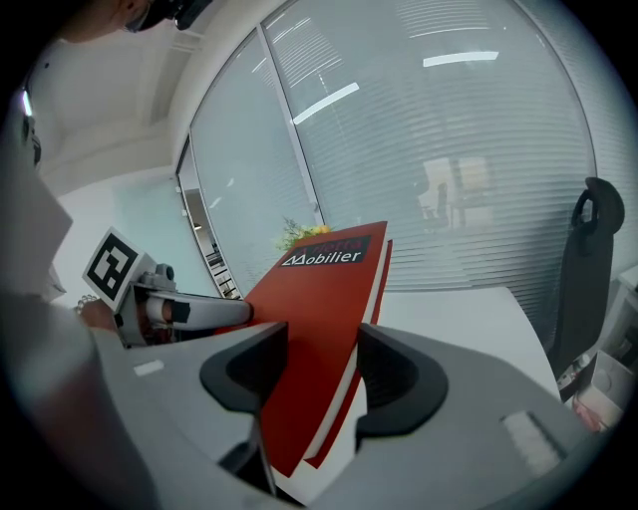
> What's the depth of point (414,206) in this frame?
Estimated at 40 cm.
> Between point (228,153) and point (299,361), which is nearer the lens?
Point (299,361) sits closer.
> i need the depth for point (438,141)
The depth is 30 cm.
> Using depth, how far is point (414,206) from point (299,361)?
Straight line: 48 cm.
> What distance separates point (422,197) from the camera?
Around 38 cm.
